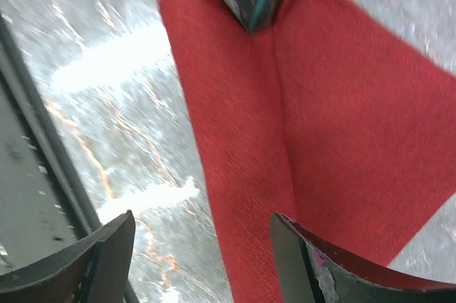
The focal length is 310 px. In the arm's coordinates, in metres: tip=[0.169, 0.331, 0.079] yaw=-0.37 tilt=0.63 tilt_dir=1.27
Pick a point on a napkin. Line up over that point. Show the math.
Napkin: at (331, 130)
Spot straight below the gripper: (207, 184)
Offset right in the image ~ 0.083 m
Offset up in the image ~ 0.039 m
Image right, in the arm's axes = (cos(yaw), sin(yaw)) = (cos(-0.37), sin(-0.37)) = (0.932, -0.362)
Image up, in the arm's axes = (-sin(yaw), cos(yaw)) = (0.362, 0.932)
Move = offset right * image right + offset up * image up = 0.083 * (0.932, -0.362) + 0.039 * (0.362, 0.932) = (0.091, 0.006) m
Goal = tip + move = (0.169, 0.331) + (0.091, 0.006) = (0.260, 0.337) m
Length of the move = sqrt(0.091**2 + 0.006**2) = 0.091 m
Already lined up (within 0.02 m)? 0.091 >= 0.02, so no
